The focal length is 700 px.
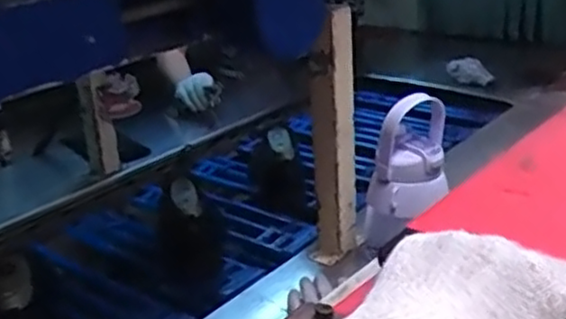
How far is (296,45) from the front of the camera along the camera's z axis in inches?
37.14

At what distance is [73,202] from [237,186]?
30.3 cm

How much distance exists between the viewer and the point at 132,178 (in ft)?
4.122

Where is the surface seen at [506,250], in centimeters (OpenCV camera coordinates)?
(10.7, 4.3, 33.5)

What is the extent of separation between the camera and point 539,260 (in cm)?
32.5

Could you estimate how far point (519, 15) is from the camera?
2023 mm

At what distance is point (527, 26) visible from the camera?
202.5 centimetres

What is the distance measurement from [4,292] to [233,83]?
1000 mm

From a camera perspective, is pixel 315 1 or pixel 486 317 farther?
pixel 315 1

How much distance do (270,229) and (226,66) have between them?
709 millimetres

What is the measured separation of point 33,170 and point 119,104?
285mm

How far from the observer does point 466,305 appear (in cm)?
31.5

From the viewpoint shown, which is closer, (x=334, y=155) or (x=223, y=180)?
(x=334, y=155)

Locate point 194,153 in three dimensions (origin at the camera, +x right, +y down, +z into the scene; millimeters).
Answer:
(-173, -11, 1352)

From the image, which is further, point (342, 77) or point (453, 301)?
point (342, 77)

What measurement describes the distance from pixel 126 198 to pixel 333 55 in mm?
571

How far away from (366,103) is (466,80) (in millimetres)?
240

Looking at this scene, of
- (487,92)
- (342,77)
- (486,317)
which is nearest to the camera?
(486,317)

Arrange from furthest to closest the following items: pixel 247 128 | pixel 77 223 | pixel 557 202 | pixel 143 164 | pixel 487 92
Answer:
pixel 487 92 > pixel 247 128 > pixel 143 164 > pixel 77 223 > pixel 557 202

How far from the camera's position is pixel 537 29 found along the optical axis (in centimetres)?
202.1

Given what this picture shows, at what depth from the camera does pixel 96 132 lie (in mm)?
1261

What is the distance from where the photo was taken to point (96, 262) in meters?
1.083

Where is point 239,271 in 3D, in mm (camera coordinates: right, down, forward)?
(-61, 156, 968)
